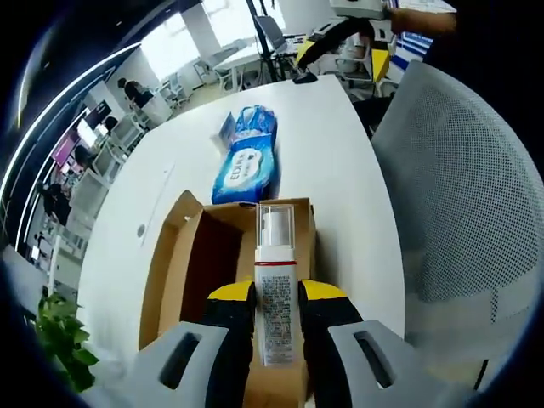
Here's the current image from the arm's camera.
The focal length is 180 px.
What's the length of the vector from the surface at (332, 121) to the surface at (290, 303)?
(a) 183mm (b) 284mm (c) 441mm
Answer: c
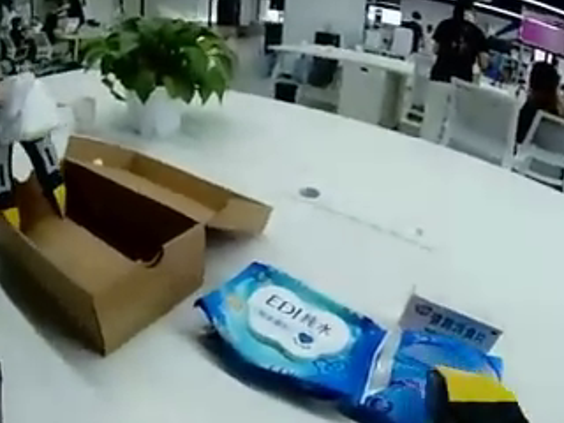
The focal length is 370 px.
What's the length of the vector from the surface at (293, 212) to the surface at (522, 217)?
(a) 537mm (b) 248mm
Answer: a
